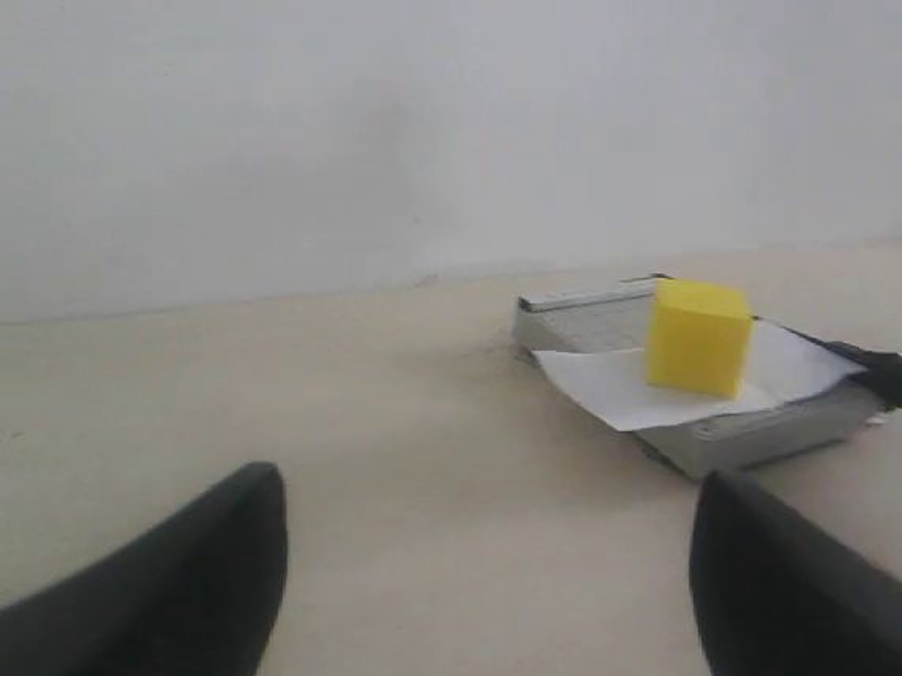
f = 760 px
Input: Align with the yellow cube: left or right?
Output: right
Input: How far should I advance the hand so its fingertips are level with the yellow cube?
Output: 15.3 inches
